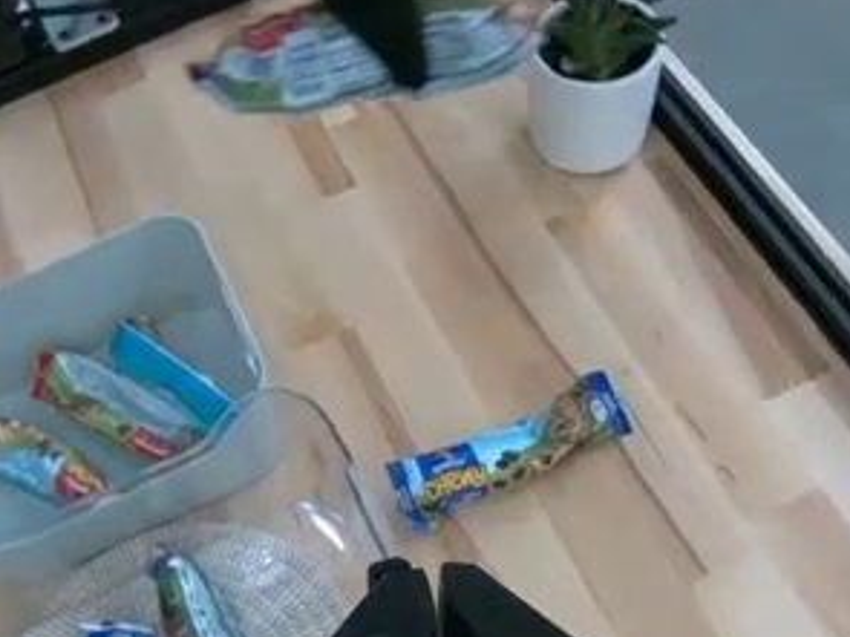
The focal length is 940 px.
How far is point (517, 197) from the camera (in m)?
0.583
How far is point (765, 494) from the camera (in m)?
0.481
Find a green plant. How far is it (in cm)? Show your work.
Position in the image: (600, 36)
Edges: (568, 6), (644, 59)
Size in pixels = sqrt((644 - 568)^2 + (59 - 6)^2) = 93 px
Actual size: about 5.2 cm
Depth = focal length * actual size / size in pixels = 940 * 5.2 / 93 = 52.6 cm
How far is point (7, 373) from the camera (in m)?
0.556
